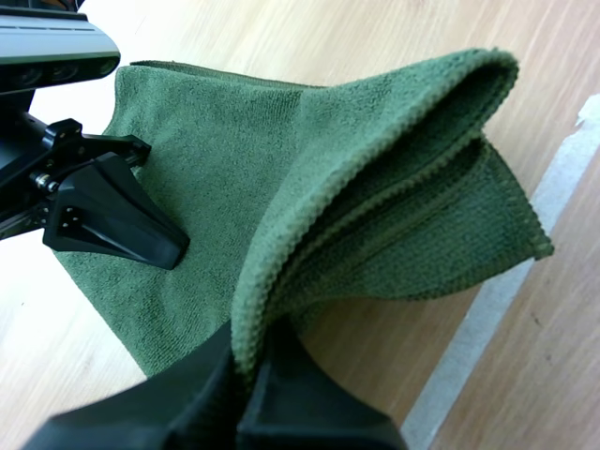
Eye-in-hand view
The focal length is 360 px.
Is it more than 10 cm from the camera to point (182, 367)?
No.
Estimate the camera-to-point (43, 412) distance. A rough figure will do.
Roughly 27 cm.
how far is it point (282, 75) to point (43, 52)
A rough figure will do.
Roughly 14 cm.
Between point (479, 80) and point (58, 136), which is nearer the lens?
Point (479, 80).
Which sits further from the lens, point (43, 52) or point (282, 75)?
Point (282, 75).
